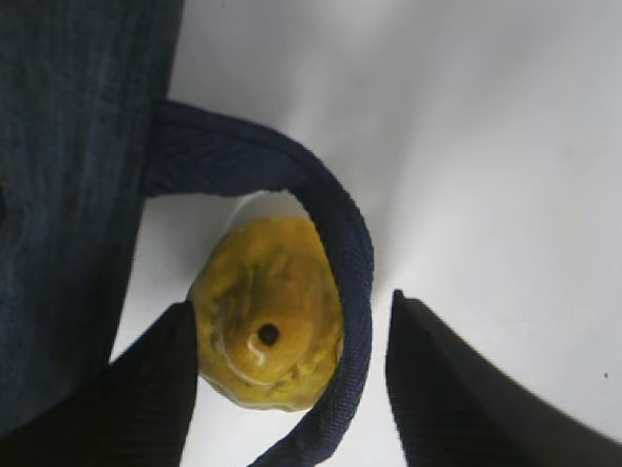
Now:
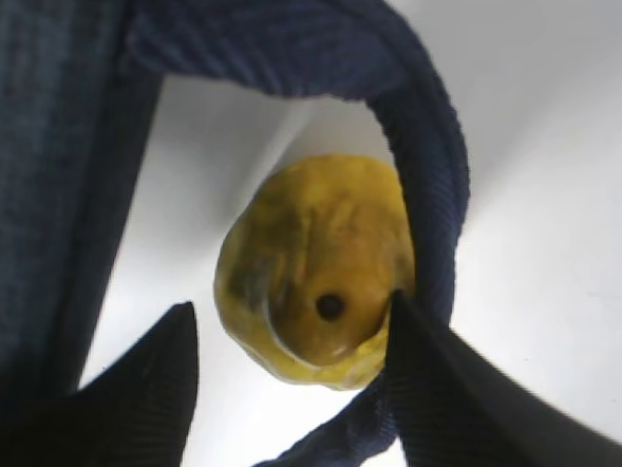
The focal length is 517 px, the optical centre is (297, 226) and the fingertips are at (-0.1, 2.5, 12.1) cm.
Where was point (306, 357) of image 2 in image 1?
[255, 376]
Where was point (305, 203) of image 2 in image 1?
[250, 257]
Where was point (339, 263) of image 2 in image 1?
[276, 301]
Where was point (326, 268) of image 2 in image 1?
[266, 306]
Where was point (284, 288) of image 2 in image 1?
[234, 324]
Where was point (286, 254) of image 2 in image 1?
[236, 298]
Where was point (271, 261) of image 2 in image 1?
[225, 305]
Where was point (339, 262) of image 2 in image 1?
[276, 301]
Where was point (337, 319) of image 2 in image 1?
[275, 343]
